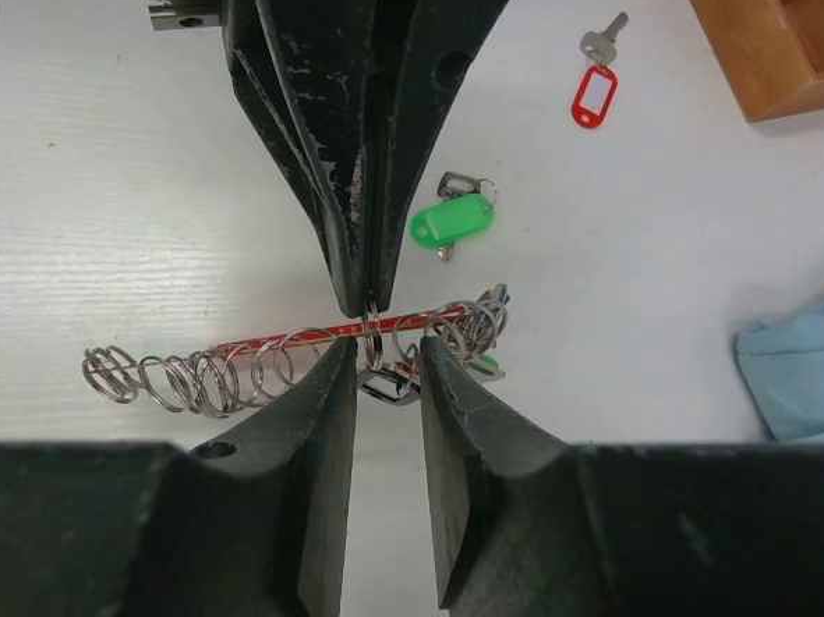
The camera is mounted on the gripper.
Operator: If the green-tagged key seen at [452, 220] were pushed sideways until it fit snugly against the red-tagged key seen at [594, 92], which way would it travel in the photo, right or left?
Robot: Right.
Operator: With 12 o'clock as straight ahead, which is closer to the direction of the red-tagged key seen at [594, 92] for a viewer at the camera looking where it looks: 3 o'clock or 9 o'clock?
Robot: 3 o'clock.
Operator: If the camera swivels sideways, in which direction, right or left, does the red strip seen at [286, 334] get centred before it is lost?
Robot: Left.
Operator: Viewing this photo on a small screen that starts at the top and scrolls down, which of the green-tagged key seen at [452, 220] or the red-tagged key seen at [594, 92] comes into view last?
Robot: The green-tagged key.
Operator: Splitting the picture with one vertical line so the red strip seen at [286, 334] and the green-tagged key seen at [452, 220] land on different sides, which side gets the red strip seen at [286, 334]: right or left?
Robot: Left.
